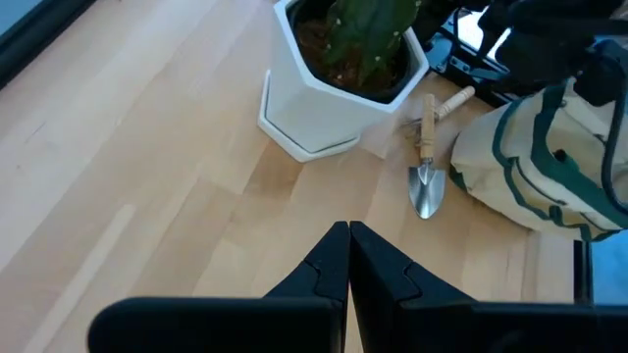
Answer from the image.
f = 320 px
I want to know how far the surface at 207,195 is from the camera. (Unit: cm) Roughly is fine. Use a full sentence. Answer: The distance from the camera to the surface at 207,195 comes out to 32 cm.
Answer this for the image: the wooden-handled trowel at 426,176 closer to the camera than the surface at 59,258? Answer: no
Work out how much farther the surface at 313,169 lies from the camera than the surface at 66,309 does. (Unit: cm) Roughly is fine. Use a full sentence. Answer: The offset in depth of the surface at 313,169 relative to the surface at 66,309 is 12 cm.
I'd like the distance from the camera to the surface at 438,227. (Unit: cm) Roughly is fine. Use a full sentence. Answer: The camera depth at the surface at 438,227 is 40 cm.
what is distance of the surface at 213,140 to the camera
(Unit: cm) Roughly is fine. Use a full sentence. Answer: The estimated depth of the surface at 213,140 from the camera is 34 cm.
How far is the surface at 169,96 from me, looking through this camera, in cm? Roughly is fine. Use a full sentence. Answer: Along the camera's viewing axis, the surface at 169,96 is 34 cm out.
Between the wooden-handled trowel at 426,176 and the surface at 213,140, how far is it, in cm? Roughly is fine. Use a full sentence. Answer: As the crow flies, the surface at 213,140 to the wooden-handled trowel at 426,176 is 27 cm.
